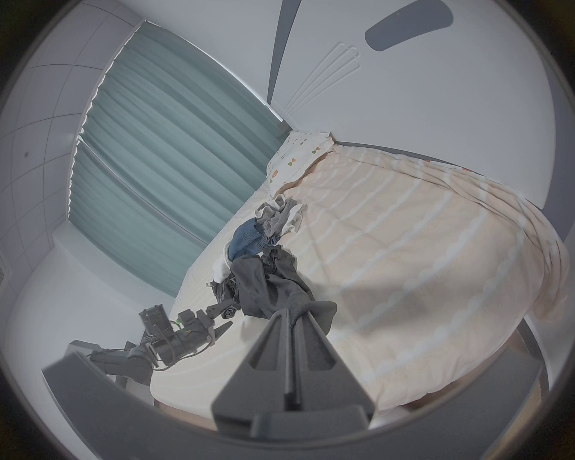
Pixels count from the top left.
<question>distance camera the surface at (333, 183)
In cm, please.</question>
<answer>Roughly 50 centimetres.</answer>
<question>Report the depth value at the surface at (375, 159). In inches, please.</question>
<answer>Roughly 15 inches.</answer>
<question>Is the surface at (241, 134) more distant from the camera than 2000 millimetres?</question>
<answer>No.</answer>
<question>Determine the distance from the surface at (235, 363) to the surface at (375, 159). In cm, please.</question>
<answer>Roughly 69 centimetres.</answer>
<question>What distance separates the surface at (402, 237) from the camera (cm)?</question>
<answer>Roughly 23 centimetres.</answer>
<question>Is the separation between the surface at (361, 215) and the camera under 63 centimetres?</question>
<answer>Yes.</answer>
